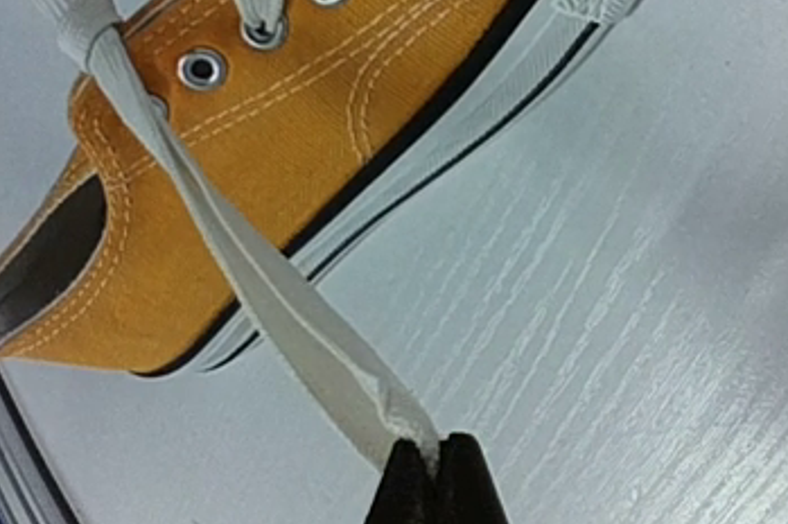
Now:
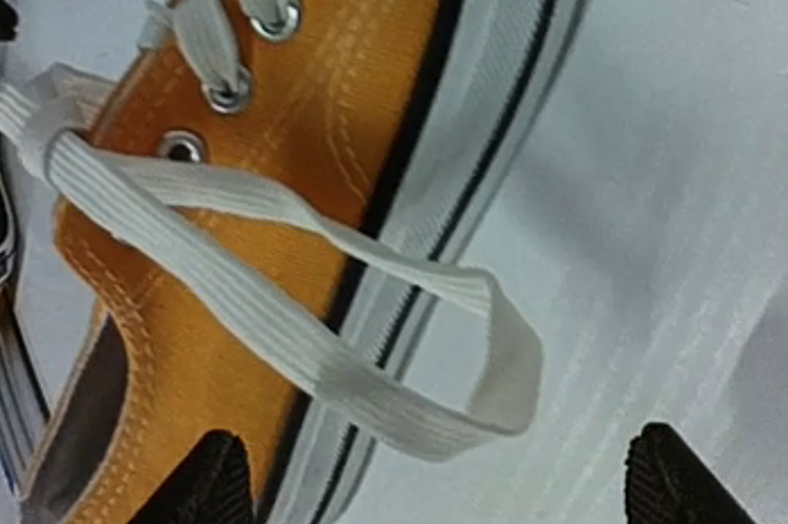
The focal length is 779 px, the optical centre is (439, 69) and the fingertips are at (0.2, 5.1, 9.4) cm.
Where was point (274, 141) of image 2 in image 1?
[293, 87]
